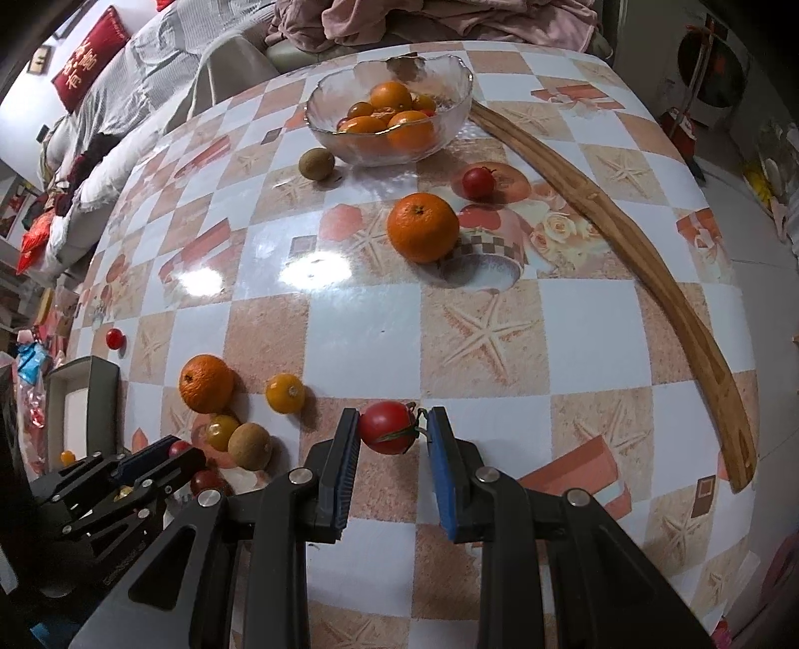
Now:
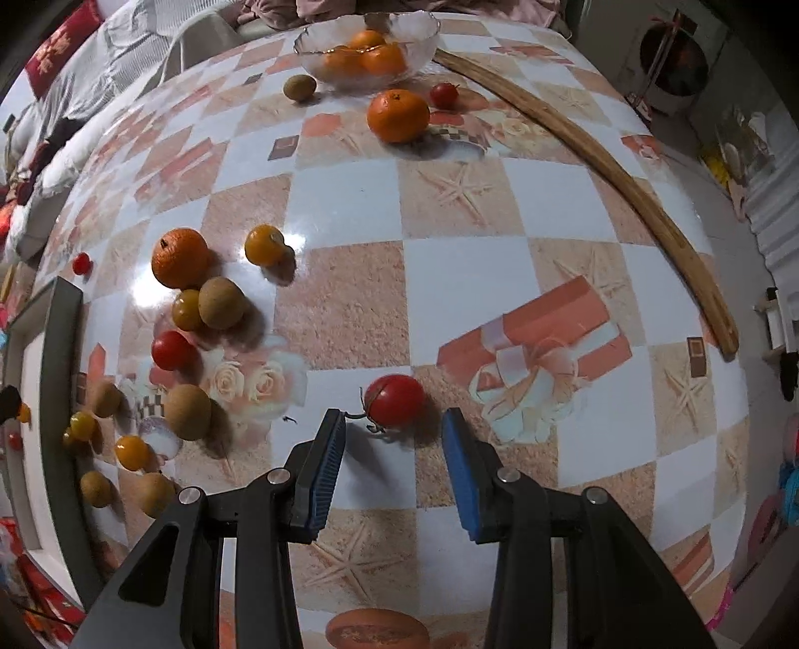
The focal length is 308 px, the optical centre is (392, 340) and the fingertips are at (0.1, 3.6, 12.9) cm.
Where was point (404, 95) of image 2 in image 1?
[428, 206]
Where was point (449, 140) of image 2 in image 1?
[481, 255]
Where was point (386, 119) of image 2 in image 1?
[407, 239]
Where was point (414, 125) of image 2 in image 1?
[440, 244]
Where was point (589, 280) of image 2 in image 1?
[607, 440]
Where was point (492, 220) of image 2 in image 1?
[517, 377]
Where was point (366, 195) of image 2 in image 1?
[387, 338]
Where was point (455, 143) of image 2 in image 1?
[488, 259]
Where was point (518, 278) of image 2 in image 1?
[531, 441]
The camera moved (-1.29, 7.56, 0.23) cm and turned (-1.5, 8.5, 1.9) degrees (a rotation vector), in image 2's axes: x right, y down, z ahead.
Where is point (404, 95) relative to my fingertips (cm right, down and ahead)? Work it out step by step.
In image 1: (428, 206)
Lens distortion: too large to triangulate
Estimated depth ≈ 14.0 cm
Right of the camera ≈ 0.7 cm
Down from the camera ≈ -14.6 cm
Offset = (right, down, depth) − fingertips = (0.7, -14.6, 14.0) − (0.1, 3.6, 12.9) = (0.6, -18.2, 1.1) cm
Between the fingers? no
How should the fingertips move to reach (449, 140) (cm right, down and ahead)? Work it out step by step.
In image 1: (481, 255)
Lens distortion: too large to triangulate
Estimated depth ≈ 16.6 cm
Right of the camera ≈ 3.7 cm
Down from the camera ≈ -13.0 cm
Offset = (right, down, depth) − fingertips = (3.7, -13.0, 16.6) − (0.1, 3.6, 12.9) = (3.6, -16.6, 3.7) cm
Between the fingers? no
